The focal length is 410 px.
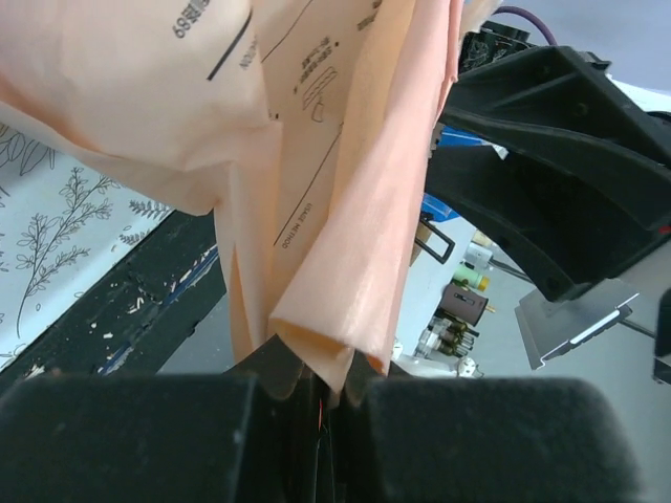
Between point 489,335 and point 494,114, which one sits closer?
point 494,114

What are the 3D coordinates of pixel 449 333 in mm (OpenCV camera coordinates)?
(736, 473, 2479)

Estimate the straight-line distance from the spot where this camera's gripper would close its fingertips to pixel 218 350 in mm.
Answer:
290

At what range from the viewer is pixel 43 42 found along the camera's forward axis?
0.088m

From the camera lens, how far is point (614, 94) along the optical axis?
0.583ft

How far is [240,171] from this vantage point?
11.3cm

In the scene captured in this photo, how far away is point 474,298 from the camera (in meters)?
2.517

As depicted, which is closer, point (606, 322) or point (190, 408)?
point (190, 408)

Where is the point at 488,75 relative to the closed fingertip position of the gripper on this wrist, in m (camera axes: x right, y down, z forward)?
(0.078, -0.103, 0.044)

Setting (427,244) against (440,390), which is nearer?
(440,390)

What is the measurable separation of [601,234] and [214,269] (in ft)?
0.858

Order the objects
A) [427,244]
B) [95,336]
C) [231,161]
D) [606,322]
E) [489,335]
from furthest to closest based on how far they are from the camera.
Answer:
[489,335] → [427,244] → [606,322] → [95,336] → [231,161]

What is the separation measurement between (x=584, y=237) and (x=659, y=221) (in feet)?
0.130

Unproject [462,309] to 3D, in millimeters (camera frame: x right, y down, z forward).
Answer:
(826, 330, 2499)

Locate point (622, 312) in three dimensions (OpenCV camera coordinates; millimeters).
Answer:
(432, 84, 595)

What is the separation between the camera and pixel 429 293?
2422 mm

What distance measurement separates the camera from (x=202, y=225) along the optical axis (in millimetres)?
293

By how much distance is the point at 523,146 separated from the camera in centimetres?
17.7

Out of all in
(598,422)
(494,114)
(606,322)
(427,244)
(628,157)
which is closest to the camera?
(598,422)

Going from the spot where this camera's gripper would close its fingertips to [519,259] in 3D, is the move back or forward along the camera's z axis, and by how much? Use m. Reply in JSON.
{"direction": "forward", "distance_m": 0.070}

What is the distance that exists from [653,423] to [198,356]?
9.775 ft

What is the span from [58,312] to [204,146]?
0.520 ft

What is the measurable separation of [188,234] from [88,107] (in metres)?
0.192

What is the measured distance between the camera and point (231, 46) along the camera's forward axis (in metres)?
0.096

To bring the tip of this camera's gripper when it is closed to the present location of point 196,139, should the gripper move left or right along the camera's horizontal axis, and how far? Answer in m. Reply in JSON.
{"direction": "left", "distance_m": 0.033}

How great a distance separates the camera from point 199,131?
0.348 feet
